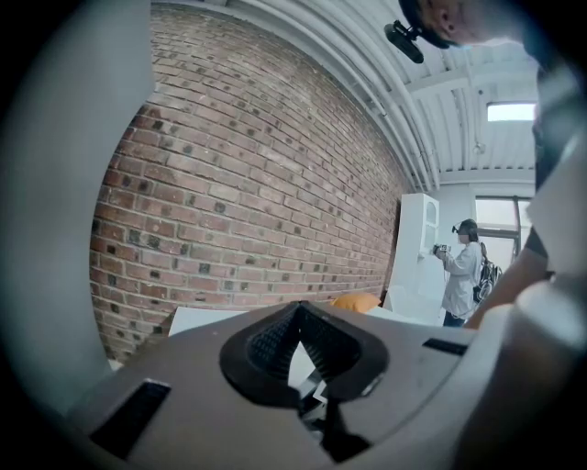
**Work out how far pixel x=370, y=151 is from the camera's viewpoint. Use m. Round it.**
1.05 m

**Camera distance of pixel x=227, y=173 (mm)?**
479 mm

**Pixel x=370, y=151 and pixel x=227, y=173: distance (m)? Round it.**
1.21 m

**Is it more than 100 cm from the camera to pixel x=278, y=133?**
no

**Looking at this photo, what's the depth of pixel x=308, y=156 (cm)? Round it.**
68 cm

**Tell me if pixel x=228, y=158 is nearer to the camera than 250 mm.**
no

